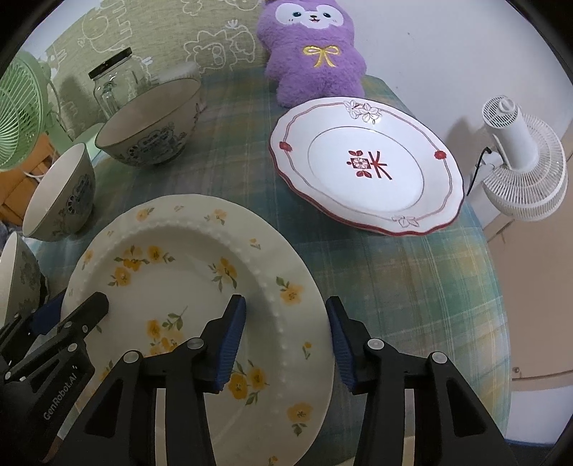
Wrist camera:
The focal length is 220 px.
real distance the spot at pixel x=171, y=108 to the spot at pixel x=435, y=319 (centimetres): 32.7
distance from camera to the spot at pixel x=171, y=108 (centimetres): 19.3
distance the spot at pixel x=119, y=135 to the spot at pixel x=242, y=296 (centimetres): 22.9
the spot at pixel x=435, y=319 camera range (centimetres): 12.6
